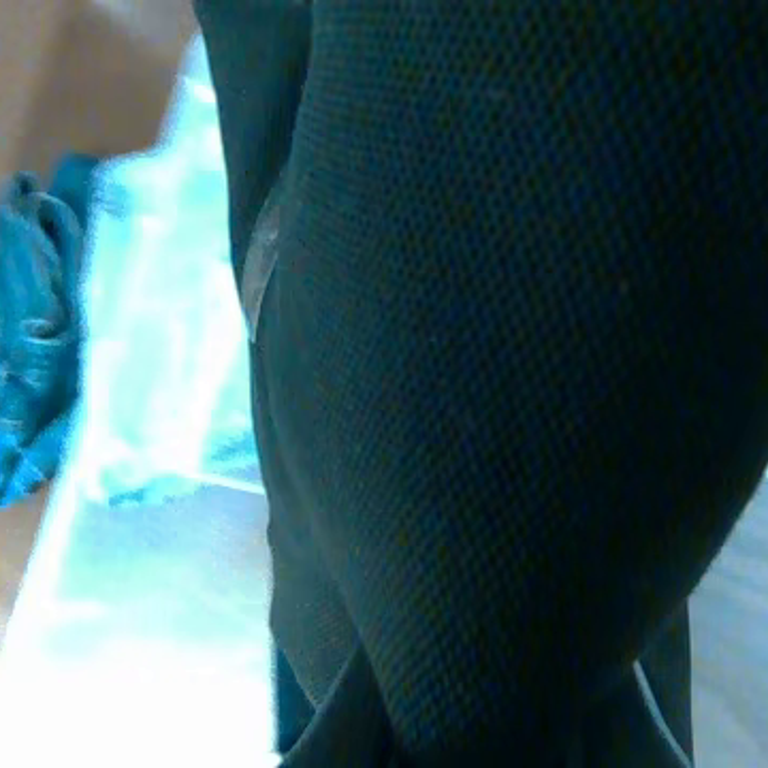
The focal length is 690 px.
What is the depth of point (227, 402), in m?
0.391
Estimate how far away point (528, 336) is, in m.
0.062
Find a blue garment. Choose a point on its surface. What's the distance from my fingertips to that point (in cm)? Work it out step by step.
Where the fingertips would meet: at (442, 635), depth ≈ 9.5 cm
Blue garment: at (20, 365), depth ≈ 50.1 cm
Forward = object depth - fingertip depth = 50.1 - 9.5 = 40.6 cm
Right of the fingertips ≈ -30.9 cm
Down from the fingertips ≈ -4.6 cm
Straight-line distance = √(forward² + right² + down²) = √(40.6² + (-30.9)² + (-4.6)²) = 51.2 cm
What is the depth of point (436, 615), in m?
0.068
